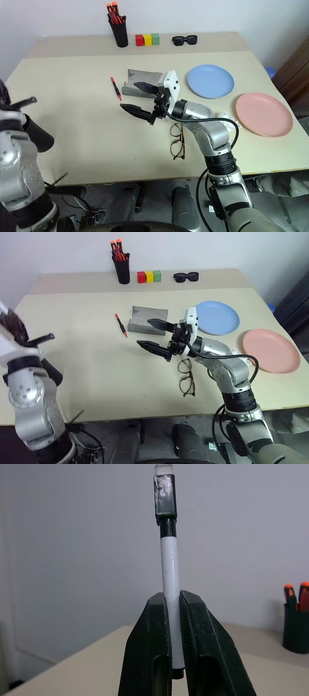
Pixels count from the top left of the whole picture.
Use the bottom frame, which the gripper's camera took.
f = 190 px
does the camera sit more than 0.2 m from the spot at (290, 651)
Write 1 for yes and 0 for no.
1

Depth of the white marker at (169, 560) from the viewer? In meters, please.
It's about 0.098 m away.

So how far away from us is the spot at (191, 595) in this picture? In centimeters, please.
That's 8.7 cm.

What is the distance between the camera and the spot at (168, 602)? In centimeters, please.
9.3 cm, roughly.

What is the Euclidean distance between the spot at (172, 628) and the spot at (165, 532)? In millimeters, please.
It's about 49 mm.

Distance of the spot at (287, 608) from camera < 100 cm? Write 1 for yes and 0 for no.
1

